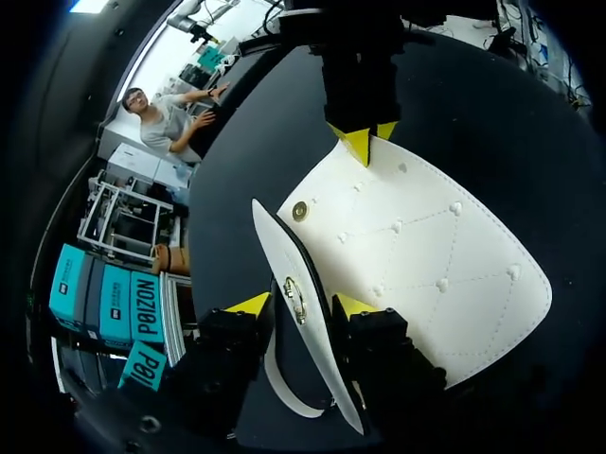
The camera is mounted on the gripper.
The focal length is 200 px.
Seen from the camera, the point at (319, 98) lies at a depth of 10.7 inches.
Seen from the camera, the point at (217, 294) lies at a depth of 12.4 inches.
Seen from the camera, the point at (324, 92) lies at a depth of 10.6 inches.
Seen from the camera, the point at (422, 358) lies at a depth of 2.0 inches.
Seen from the camera, the point at (456, 207) lies at a depth of 3.6 inches.
Seen from the camera, the point at (217, 221) lies at a depth of 15.0 inches.
In camera coordinates, the point at (434, 199) has a depth of 4.1 inches.
A straight line from the point at (217, 294) to the point at (324, 92) would be 15.1 inches long.
